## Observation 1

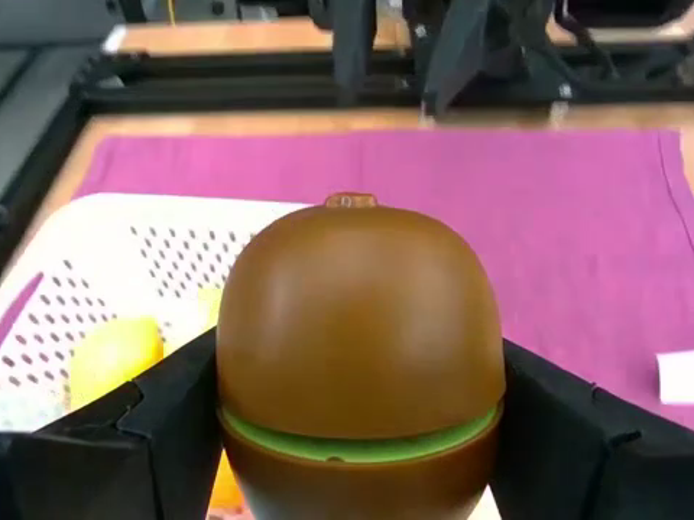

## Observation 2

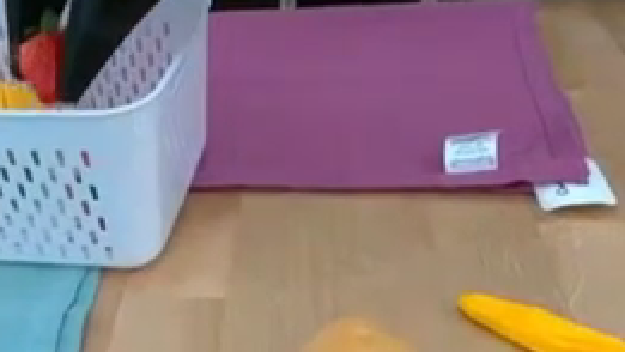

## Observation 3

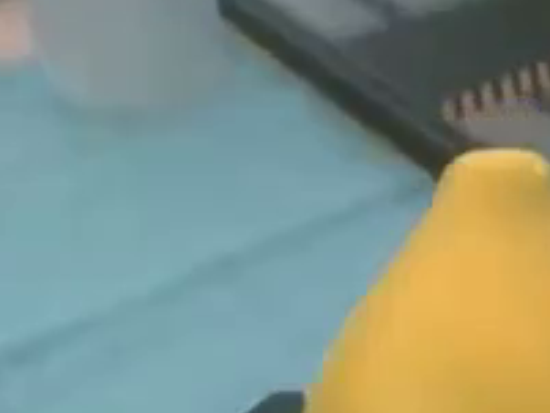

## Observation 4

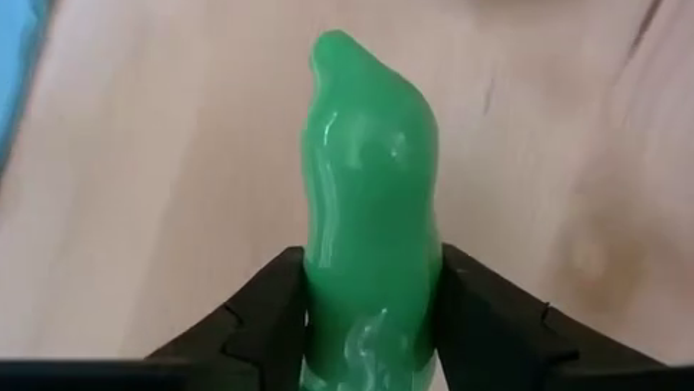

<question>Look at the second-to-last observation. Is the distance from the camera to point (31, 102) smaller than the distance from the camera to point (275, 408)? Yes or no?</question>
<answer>no</answer>
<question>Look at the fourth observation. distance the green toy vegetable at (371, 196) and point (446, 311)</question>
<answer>About 0.023 m.</answer>
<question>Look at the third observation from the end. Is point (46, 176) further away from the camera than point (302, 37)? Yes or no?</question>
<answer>no</answer>
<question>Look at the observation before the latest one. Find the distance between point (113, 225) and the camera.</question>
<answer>It's 0.411 m away.</answer>
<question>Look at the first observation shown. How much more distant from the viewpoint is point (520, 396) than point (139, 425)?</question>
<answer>Roughly 0.021 m farther from the camera.</answer>
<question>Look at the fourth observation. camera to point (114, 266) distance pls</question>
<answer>Maybe 0.193 m.</answer>
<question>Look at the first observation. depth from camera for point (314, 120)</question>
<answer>Its depth is about 0.401 m.</answer>
